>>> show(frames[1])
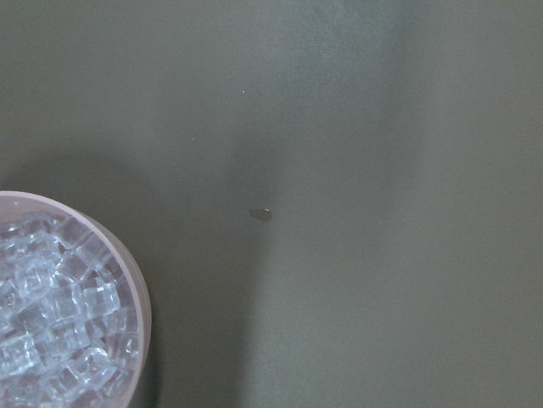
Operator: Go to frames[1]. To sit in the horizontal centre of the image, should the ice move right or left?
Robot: right
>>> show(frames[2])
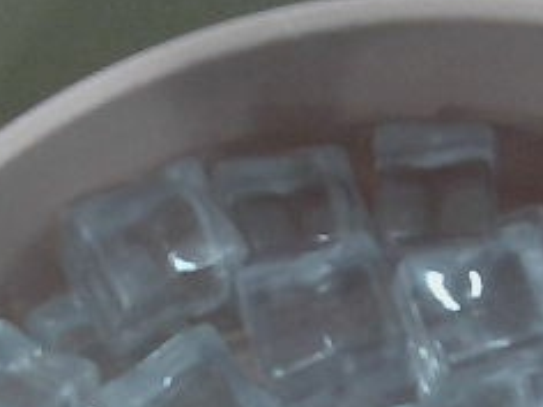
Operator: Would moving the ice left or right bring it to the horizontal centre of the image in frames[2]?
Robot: left
